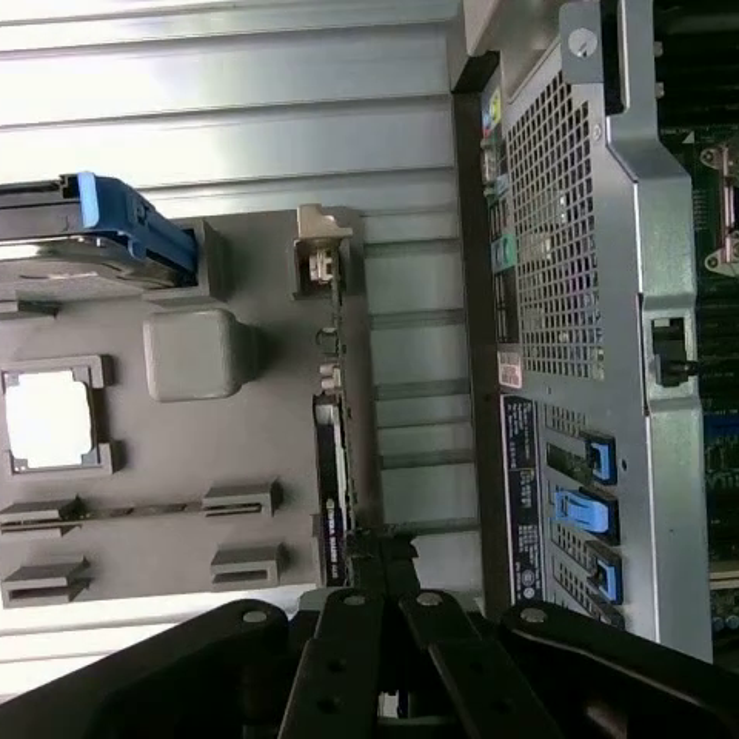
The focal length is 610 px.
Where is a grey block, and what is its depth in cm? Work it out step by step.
Position in the image: (200, 353)
Endpoints: (197, 309), (205, 398)
Apparent size = sqrt((205 - 197)**2 + (398 - 309)**2) = 89 px
True size ~ 2.9 cm
Depth = focal length * true size / apparent size = 610 * 2.9 / 89 = 19.9 cm
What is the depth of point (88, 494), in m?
0.335
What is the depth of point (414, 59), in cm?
33.1
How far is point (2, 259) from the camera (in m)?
0.185
